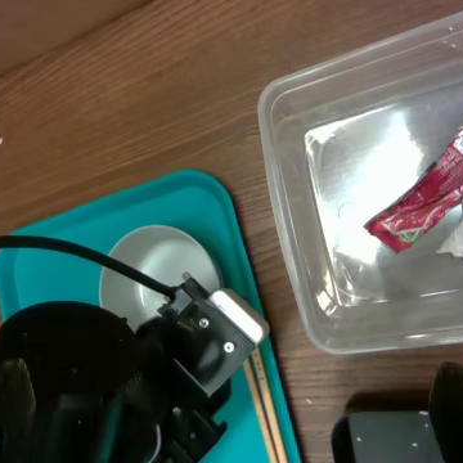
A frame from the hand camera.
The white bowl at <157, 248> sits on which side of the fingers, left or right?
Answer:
left
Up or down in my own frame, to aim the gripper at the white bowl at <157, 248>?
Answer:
down
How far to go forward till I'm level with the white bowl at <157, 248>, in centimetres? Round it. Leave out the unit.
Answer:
29
